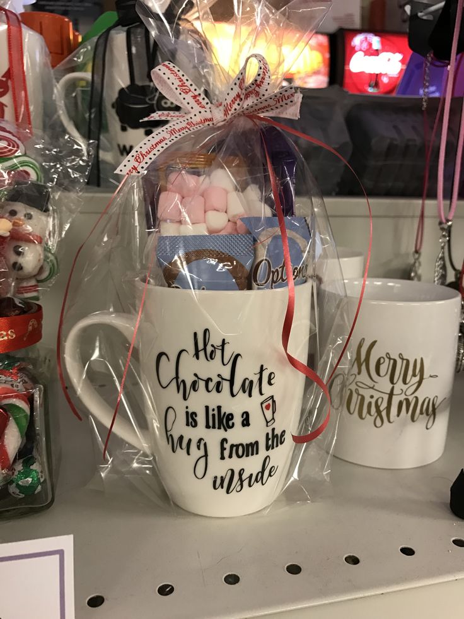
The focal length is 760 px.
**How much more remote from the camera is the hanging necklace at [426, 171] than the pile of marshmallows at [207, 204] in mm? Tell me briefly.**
About 189mm.

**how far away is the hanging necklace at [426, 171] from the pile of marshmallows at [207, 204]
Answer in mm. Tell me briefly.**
Estimated: 247mm.

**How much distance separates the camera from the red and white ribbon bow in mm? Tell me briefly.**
The depth is 368mm.

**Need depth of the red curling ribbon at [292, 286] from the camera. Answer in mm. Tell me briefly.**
The red curling ribbon at [292, 286] sits about 331mm away.

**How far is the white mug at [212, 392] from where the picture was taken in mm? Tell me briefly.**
That's 335mm.

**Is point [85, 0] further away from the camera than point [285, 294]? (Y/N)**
Y

